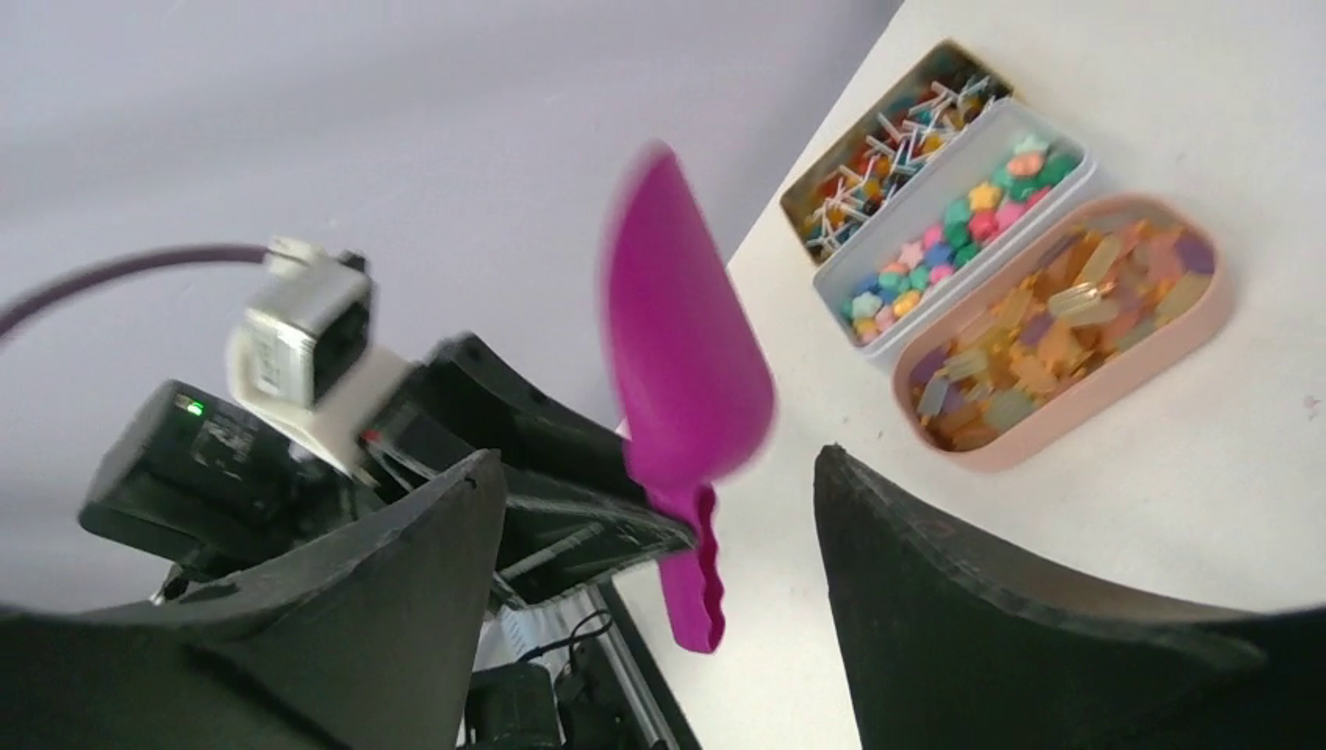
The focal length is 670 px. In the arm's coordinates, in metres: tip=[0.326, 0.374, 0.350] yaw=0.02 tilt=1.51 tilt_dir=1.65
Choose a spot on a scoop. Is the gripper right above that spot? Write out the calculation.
Scoop: pixel (693, 382)
Where the gripper would land: (1109, 660)
Gap right in the image ≈ -0.013 m
Gap up in the image ≈ 0.040 m
Image right, in the arm's axes = (cos(yaw), sin(yaw)) = (cos(0.02), sin(0.02)) = (1.000, 0.020)
Image up, in the arm's axes = (-sin(yaw), cos(yaw)) = (-0.020, 1.000)
Move = gap right · image right + gap up · image up = -0.013 · (1.000, 0.020) + 0.040 · (-0.020, 1.000) = (-0.014, 0.040) m
New position = tip + move = (0.326, 0.374) + (-0.014, 0.040) = (0.312, 0.414) m
Distance to move = √((-0.014)² + 0.040²) = 0.042 m
Lined up (within 0.02 m)? 0.042 ≥ 0.02, so no
